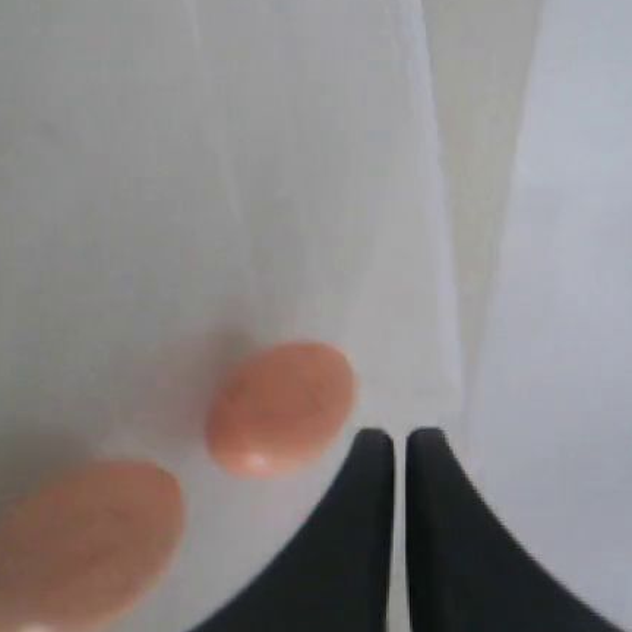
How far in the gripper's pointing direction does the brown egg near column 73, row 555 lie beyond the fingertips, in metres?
0.038
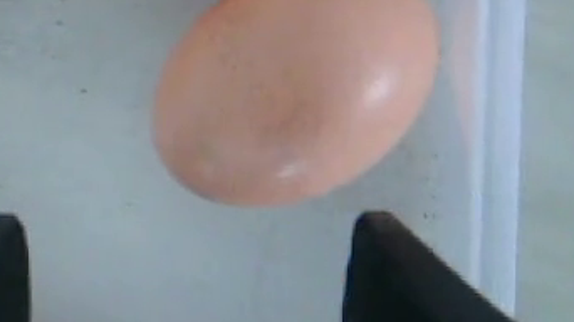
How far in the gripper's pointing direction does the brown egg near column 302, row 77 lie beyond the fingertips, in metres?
0.027
